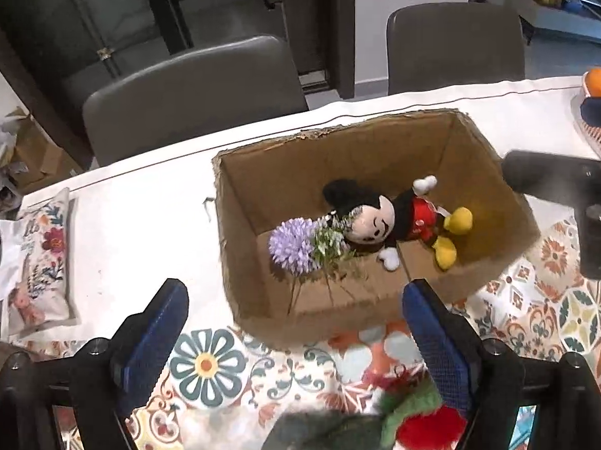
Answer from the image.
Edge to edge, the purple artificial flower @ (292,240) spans 4.3 cm.
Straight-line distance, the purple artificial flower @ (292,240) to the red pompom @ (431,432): 22.8 cm.
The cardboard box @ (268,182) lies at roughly 29.5 cm from the camera.
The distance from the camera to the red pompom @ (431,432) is 20.1 cm.
